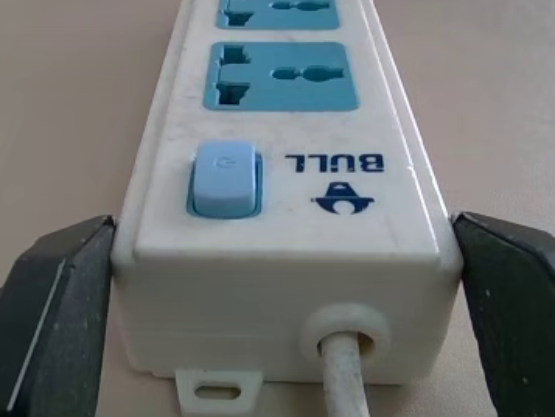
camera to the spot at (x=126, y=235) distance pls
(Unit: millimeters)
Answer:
approx. 101 millimeters
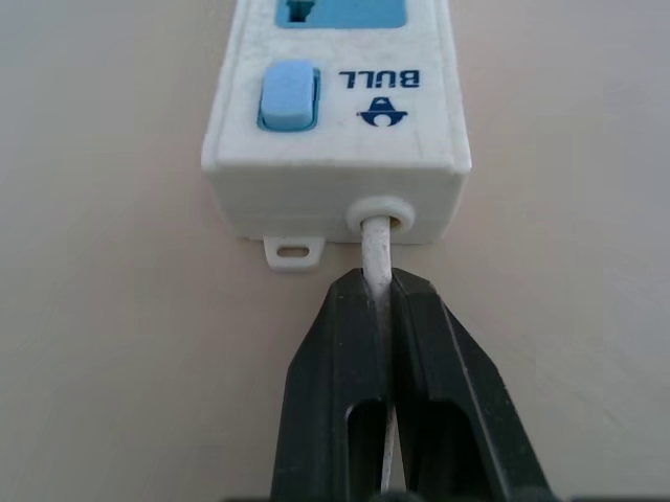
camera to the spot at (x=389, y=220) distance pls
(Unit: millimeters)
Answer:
approx. 101 millimeters
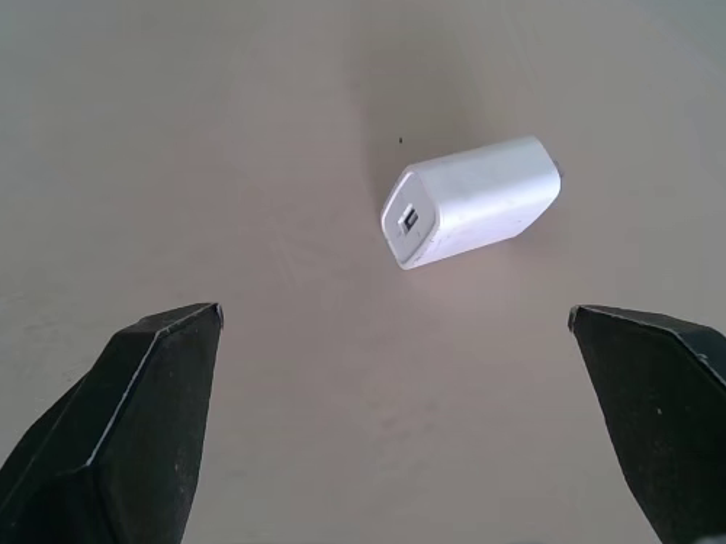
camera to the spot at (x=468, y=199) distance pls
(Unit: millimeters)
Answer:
approx. 183 millimeters
